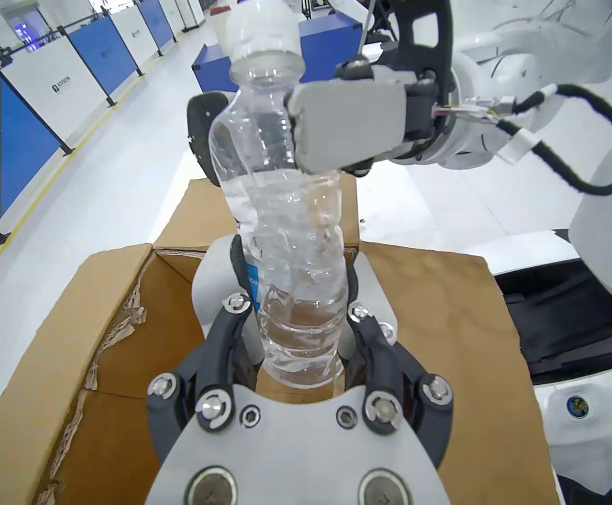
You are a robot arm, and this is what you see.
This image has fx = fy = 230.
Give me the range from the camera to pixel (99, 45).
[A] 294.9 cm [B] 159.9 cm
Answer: [A] 294.9 cm
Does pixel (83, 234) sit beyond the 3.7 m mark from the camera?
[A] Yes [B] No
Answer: [B] No
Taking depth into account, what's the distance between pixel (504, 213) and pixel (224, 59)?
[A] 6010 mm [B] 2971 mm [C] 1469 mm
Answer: [C] 1469 mm
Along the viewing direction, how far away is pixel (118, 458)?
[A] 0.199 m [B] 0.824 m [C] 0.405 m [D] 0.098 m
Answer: [A] 0.199 m
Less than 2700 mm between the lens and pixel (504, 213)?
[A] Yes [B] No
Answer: [A] Yes
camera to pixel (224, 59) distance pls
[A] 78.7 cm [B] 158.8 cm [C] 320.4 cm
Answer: [A] 78.7 cm
